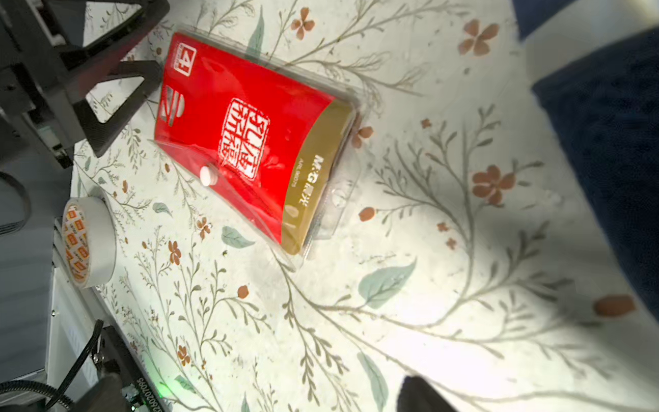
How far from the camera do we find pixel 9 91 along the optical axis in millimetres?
130

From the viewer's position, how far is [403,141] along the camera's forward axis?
6.01 inches

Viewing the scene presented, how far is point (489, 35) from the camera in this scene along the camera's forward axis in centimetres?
13.3

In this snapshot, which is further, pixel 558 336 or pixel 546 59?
pixel 558 336

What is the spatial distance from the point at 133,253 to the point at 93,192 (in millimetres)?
109

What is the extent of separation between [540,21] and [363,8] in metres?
0.09

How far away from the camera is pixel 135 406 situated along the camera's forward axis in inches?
11.21

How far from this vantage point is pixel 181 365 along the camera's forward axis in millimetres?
263

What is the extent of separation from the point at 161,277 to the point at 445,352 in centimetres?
22.4

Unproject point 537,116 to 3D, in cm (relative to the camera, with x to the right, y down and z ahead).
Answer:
(6.6, -2.8, 12.8)

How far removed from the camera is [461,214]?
143 mm

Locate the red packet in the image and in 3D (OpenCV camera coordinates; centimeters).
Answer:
(241, 129), at (-5.2, -4.2, 19.2)

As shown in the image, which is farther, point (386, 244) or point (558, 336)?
point (386, 244)

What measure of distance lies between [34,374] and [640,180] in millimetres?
760

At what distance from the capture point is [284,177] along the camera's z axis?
17.8 centimetres

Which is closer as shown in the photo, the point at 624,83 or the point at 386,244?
the point at 624,83

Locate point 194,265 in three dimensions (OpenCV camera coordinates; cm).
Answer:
(-10.3, 4.2, 24.3)

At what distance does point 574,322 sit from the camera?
0.13 meters
